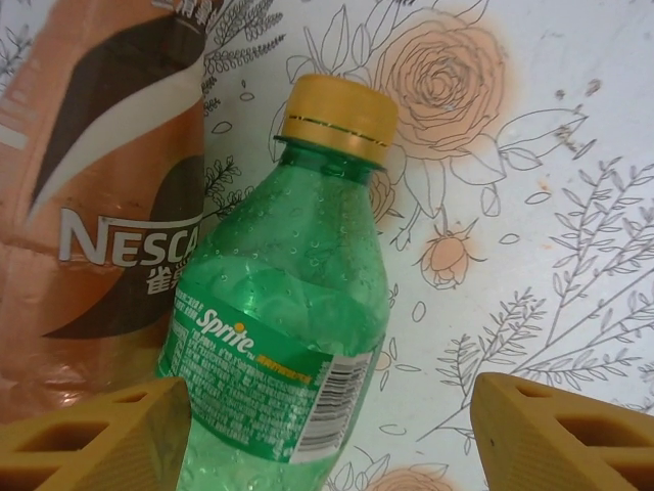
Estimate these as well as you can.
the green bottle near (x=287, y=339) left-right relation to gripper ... left
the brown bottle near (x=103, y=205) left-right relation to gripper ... left
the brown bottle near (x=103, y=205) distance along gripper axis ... 17 millimetres
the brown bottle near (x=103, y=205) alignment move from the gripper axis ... left: 52 millimetres / up: 41 millimetres
